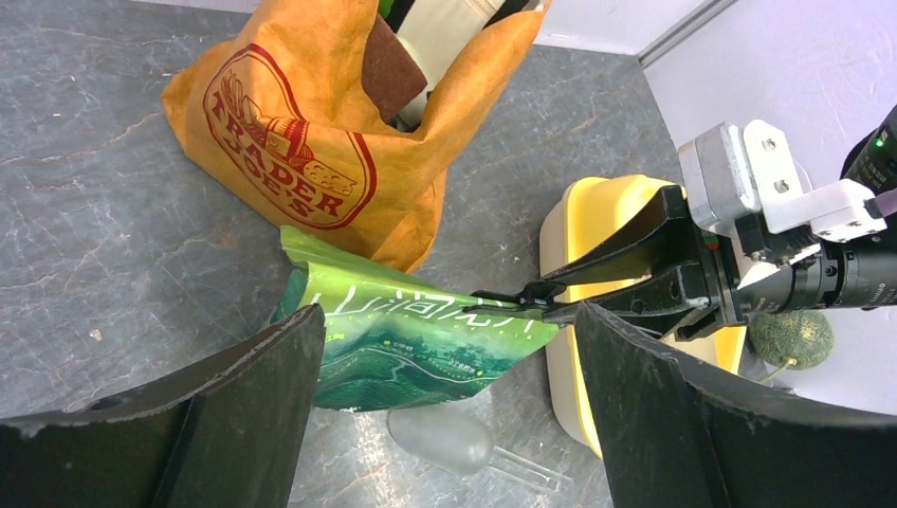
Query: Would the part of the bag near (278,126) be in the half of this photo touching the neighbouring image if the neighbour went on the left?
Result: yes
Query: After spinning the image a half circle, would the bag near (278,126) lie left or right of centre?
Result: right
